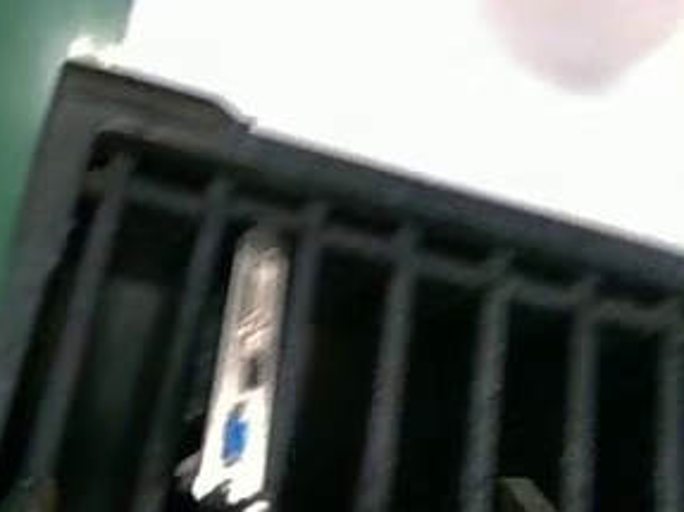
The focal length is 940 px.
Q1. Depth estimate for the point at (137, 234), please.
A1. Somewhere near 36.5 cm.

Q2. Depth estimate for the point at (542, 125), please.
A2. Somewhere near 57.0 cm.

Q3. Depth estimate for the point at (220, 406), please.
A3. Somewhere near 34.0 cm.

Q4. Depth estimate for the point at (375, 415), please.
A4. Somewhere near 37.3 cm.

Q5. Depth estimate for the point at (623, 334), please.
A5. Somewhere near 41.0 cm.

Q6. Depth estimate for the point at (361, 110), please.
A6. Somewhere near 53.4 cm.

